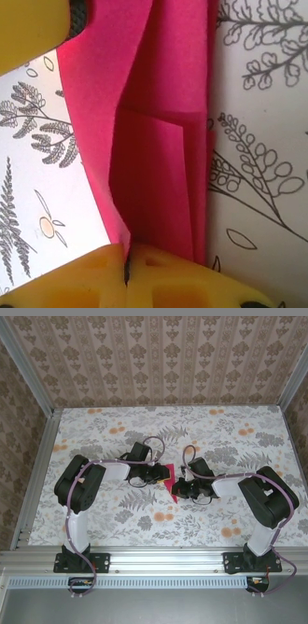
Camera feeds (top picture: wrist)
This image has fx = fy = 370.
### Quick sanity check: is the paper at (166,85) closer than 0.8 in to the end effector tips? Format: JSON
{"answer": false}

